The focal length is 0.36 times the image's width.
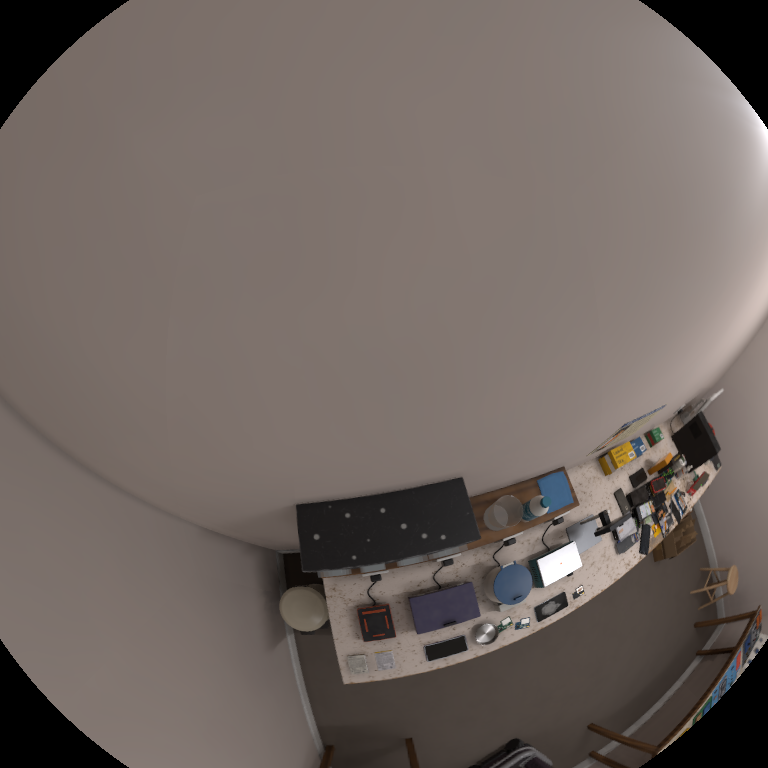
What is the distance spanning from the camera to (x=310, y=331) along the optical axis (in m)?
0.216

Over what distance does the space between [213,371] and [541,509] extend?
90.9cm

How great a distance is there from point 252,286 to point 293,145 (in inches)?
3.93

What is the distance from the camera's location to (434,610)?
2.272 ft

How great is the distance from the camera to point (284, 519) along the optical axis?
2.331 ft

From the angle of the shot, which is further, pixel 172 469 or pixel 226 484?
pixel 226 484

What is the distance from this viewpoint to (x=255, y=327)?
0.656 ft

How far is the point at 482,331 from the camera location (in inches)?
9.91

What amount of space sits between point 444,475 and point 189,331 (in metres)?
0.566

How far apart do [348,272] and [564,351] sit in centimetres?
28.8

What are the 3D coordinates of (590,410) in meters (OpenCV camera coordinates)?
(0.469, 0.060, 0.508)

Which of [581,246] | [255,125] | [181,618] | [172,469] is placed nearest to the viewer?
[255,125]

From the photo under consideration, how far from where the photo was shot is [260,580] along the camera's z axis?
3.443 feet

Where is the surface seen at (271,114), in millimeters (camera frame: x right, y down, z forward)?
(-59, -141, 88)

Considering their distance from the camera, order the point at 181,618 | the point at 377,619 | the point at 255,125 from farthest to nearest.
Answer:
1. the point at 377,619
2. the point at 181,618
3. the point at 255,125

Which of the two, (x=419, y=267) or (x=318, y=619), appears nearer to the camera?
(x=419, y=267)

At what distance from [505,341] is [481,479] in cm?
56.6

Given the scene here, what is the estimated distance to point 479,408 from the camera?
1.223 feet

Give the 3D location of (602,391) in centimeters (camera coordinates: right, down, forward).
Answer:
(44.3, 1.5, 44.2)

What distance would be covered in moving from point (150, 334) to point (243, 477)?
1.073 ft

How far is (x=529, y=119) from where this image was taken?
100 mm

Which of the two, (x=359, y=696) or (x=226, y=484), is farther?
(x=359, y=696)

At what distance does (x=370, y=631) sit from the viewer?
66.1 centimetres
